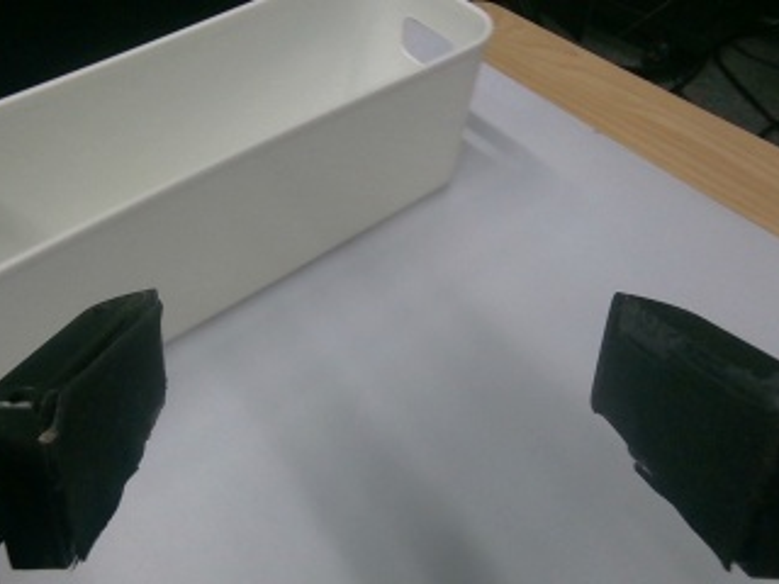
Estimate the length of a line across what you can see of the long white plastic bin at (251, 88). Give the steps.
Real size ≈ 12.5 cm
Edge pixels: (116, 60), (213, 312)
Apparent size = sqrt((213 - 116)^2 + (312 - 60)^2) = 270 px
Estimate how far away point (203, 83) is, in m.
0.273
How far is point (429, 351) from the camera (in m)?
0.251
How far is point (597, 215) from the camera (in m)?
0.293
